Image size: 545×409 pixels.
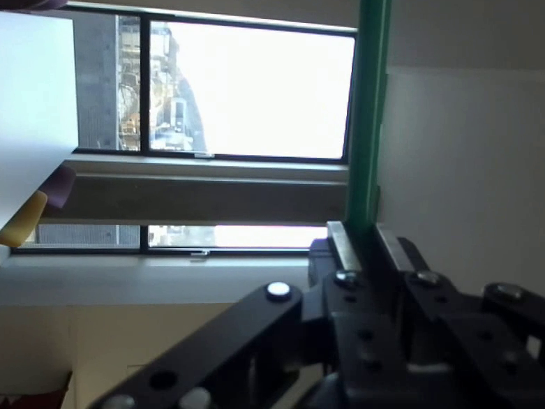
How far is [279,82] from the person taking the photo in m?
3.737

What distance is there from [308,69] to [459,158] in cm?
211.8

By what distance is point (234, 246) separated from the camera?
166.24 inches

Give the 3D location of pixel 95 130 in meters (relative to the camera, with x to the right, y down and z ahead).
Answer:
(-1.359, -0.573, 3.647)

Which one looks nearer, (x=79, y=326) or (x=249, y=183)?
(x=79, y=326)

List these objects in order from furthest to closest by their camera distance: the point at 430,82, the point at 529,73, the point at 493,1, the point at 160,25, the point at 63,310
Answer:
the point at 160,25 → the point at 63,310 → the point at 430,82 → the point at 493,1 → the point at 529,73

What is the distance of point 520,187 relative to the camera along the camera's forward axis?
1514 mm

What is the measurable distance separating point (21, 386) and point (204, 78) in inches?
98.43

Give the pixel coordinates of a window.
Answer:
(250,88)

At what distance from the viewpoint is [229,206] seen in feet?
11.848

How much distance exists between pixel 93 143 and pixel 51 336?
1.448 m

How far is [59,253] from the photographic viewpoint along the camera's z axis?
3.926 meters

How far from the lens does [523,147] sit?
1.495 m

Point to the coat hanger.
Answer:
[372, 85]

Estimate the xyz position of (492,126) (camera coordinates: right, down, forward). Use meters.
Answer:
(0.756, -0.268, 1.651)

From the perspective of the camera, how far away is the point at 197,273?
3768 mm

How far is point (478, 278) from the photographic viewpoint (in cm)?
175.1

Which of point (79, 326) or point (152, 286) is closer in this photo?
point (79, 326)

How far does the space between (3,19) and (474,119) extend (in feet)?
5.835
